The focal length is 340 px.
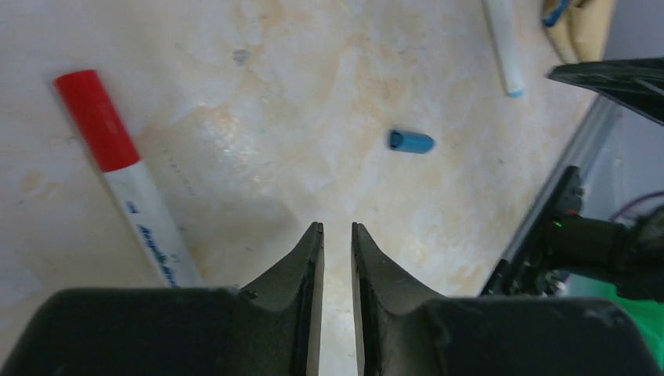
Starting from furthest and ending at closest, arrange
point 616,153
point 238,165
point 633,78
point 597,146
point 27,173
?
point 616,153, point 597,146, point 633,78, point 238,165, point 27,173

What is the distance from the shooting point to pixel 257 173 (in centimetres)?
15.0

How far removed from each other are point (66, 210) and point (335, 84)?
0.404 ft

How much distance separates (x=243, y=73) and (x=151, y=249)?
0.08m

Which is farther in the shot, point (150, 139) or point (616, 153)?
point (616, 153)

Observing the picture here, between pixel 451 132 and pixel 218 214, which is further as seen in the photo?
pixel 451 132

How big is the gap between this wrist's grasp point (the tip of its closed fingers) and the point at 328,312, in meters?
0.06

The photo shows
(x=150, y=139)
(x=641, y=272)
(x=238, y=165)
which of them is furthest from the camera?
(x=641, y=272)

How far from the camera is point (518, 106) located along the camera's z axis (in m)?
0.31

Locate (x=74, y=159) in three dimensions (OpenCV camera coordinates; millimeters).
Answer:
(-85, -9, 108)

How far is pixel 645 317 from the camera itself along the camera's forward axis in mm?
564

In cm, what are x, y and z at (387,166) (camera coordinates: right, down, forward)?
(3.0, -1.3, 20.4)

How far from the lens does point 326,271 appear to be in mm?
184

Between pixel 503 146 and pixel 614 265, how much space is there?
153mm

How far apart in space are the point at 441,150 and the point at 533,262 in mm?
202

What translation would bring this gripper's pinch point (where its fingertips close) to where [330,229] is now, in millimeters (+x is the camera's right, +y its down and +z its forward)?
(-4, 3, 32)

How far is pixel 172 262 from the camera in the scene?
5.11 inches

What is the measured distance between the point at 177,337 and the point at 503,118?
31.4 centimetres

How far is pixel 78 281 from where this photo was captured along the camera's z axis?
0.11 metres

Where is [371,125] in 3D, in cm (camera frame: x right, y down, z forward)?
(1.9, -3.5, 19.1)

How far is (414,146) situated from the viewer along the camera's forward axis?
0.21 meters

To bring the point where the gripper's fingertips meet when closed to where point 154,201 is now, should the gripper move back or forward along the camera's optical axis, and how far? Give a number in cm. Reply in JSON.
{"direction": "back", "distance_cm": 2.5}

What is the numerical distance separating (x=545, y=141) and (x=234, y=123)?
0.34 m

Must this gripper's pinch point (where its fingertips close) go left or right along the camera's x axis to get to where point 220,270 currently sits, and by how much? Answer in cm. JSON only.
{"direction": "left", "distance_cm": 5.0}

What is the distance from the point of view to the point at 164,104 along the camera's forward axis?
0.12 metres

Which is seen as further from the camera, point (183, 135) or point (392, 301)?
point (183, 135)

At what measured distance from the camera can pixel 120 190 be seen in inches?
4.58
